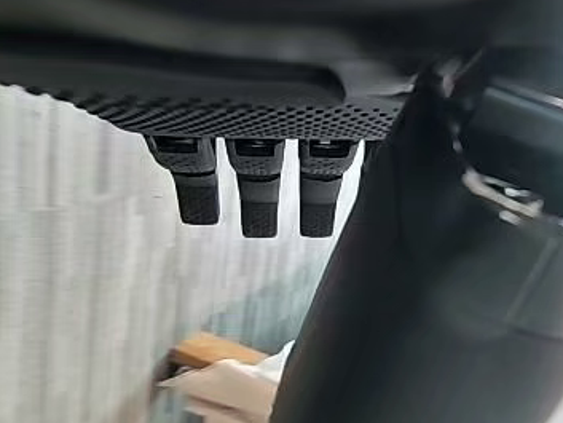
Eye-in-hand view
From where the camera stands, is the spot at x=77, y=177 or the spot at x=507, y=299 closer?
The spot at x=507, y=299.
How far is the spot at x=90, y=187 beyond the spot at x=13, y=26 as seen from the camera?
924 mm.
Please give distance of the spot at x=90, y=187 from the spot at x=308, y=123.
976 mm.
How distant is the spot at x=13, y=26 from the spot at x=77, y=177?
964 mm.
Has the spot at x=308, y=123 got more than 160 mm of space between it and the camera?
No.
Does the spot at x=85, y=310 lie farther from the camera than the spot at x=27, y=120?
Yes.
